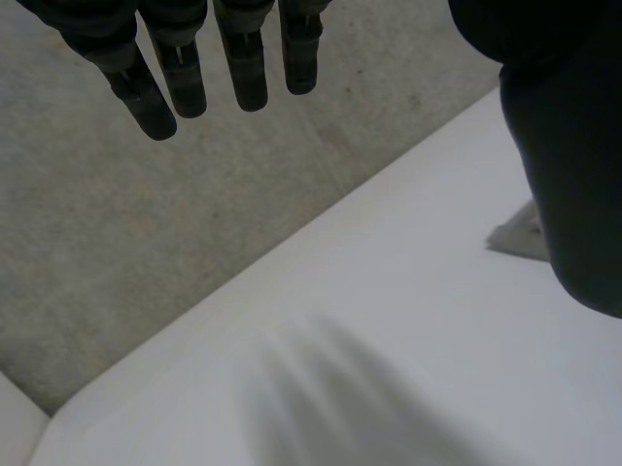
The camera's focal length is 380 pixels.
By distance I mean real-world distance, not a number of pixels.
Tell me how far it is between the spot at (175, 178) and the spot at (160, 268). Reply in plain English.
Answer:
It's about 14.0 centimeters.
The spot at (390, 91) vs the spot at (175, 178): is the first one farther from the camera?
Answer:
Yes
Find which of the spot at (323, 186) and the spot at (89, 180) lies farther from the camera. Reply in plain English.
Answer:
Farther: the spot at (323, 186)
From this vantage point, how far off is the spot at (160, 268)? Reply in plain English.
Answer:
58.3 centimeters or so.
